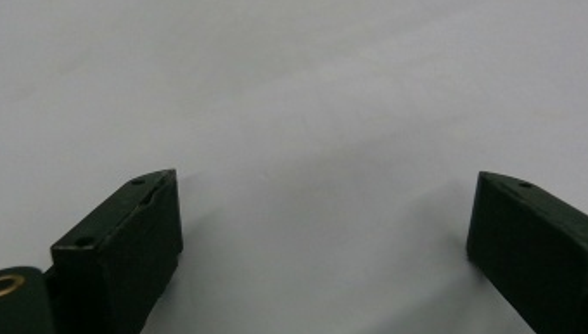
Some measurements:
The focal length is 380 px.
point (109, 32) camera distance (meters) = 0.148
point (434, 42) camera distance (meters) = 0.146
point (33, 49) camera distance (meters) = 0.143
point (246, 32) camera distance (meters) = 0.148
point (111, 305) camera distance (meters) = 0.064
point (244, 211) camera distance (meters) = 0.113
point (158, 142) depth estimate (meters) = 0.124
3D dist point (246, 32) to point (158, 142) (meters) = 0.058
